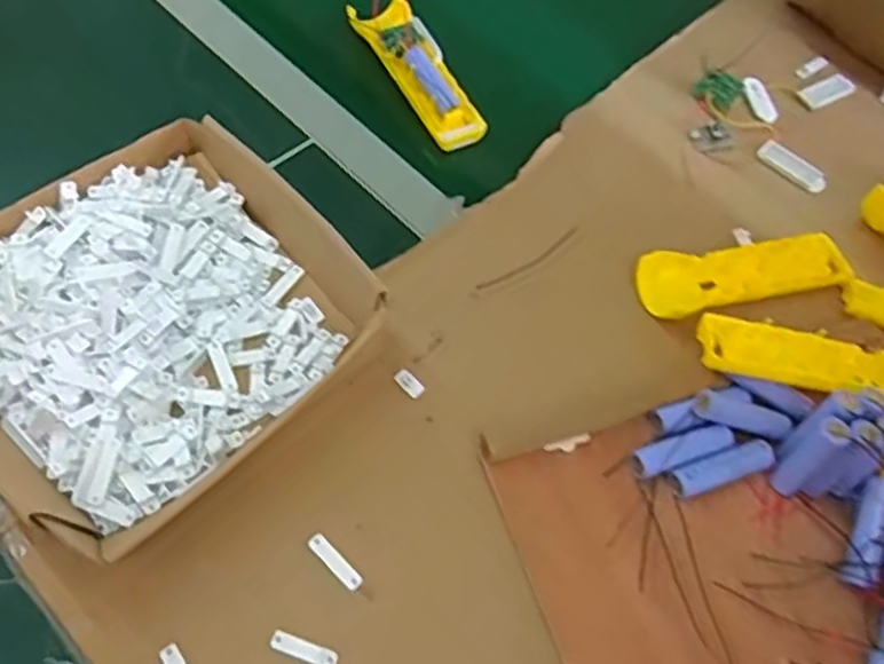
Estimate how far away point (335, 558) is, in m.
0.467
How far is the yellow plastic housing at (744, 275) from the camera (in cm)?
59.9
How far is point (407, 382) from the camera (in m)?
0.533
